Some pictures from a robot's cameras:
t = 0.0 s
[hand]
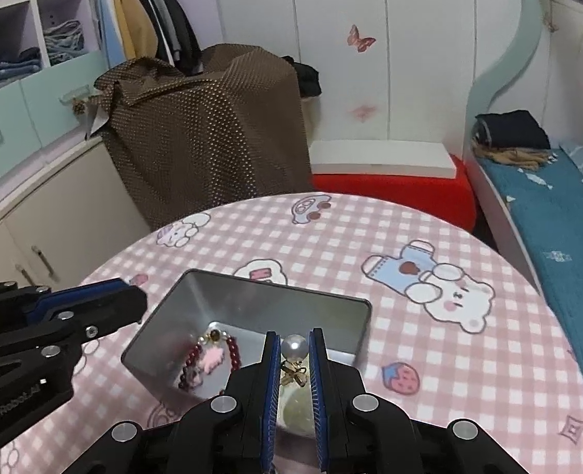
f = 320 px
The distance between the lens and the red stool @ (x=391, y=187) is 48.4 inches.
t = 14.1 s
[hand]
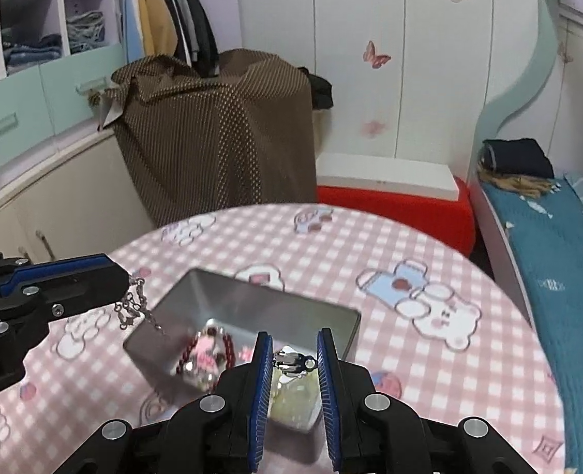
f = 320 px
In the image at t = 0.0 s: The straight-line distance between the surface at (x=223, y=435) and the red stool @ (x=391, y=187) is 49.6 inches.
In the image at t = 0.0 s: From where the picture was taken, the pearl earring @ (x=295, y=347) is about 5.0 inches away.
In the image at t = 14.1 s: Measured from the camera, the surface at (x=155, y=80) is 35.5 inches away.
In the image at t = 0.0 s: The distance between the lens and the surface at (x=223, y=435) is 2.5 inches.
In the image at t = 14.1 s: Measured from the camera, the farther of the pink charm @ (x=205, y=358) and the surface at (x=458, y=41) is the surface at (x=458, y=41).
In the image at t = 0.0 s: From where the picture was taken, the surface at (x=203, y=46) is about 50.3 inches away.
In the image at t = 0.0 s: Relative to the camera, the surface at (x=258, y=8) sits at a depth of 46.7 inches.
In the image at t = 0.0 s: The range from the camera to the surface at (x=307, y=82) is 48.4 inches.
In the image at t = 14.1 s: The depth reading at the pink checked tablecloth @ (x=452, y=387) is 8.5 inches.
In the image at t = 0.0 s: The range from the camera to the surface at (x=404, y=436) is 2.3 inches.
